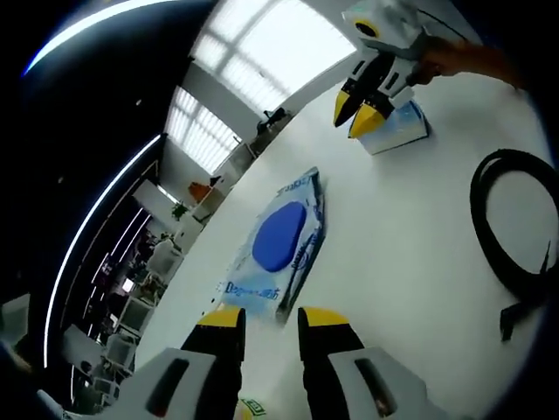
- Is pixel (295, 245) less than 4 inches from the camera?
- Nope.
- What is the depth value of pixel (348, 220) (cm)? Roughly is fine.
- 19 centimeters.
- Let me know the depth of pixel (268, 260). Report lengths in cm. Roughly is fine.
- 23 centimeters.
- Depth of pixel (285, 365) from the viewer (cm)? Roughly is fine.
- 13 centimeters.
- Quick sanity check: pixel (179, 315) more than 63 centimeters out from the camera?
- Nope.
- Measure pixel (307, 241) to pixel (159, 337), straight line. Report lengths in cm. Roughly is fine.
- 55 centimeters.
